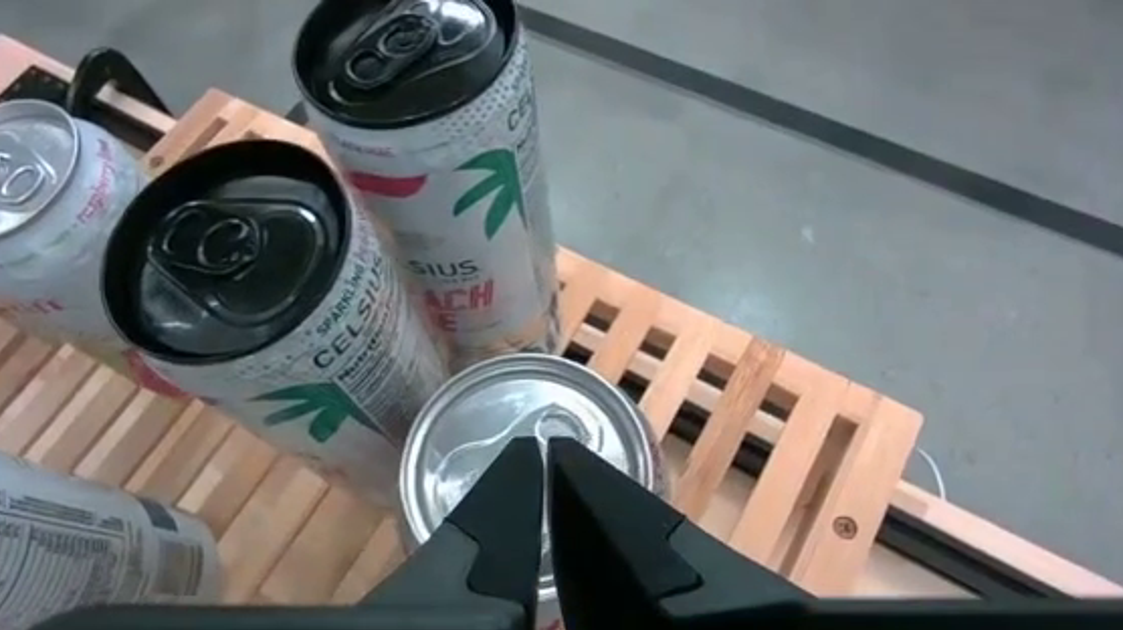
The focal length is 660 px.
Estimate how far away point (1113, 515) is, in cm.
111.8
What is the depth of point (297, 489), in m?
0.272
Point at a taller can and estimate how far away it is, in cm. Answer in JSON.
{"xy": [411, 67], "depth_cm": 14.9}
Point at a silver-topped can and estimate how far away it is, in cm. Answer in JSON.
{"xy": [25, 180], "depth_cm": 19.3}
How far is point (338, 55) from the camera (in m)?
0.155
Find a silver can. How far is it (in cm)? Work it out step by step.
Location: (528, 394)
Edge pixels: (403, 463), (641, 416)
Apparent size = sqrt((641 - 403)^2 + (463 - 416)^2) = 243 px
Real size: about 5.2 cm
Depth = focal length * real size / apparent size = 660 * 5.2 / 243 = 14.1 cm
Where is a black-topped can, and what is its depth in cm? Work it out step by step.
Location: (259, 309)
Edge pixels: (226, 411), (353, 202)
Apparent size = sqrt((353 - 226)^2 + (411 - 202)^2) = 245 px
Real size: about 5.2 cm
Depth = focal length * real size / apparent size = 660 * 5.2 / 245 = 14.0 cm
